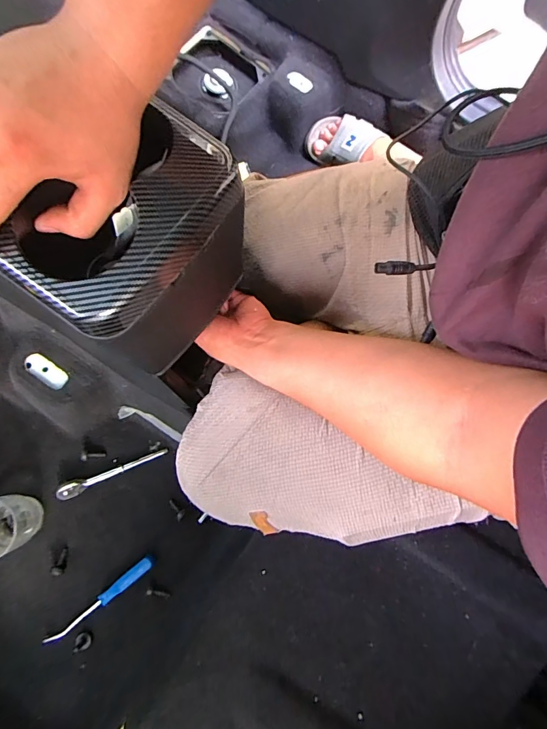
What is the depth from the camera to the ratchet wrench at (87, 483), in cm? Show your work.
Edge pixels: (55, 496), (168, 448)
Physical size parallel to the image plane ~ 21.3 cm
Size in the image = sqrt((168 - 55)**2 + (496 - 448)**2) = 123 px
Focal length ~ 390 px
Depth = focal length * physical size / size in the image = 390 * 21.3 / 123 = 67.5 cm
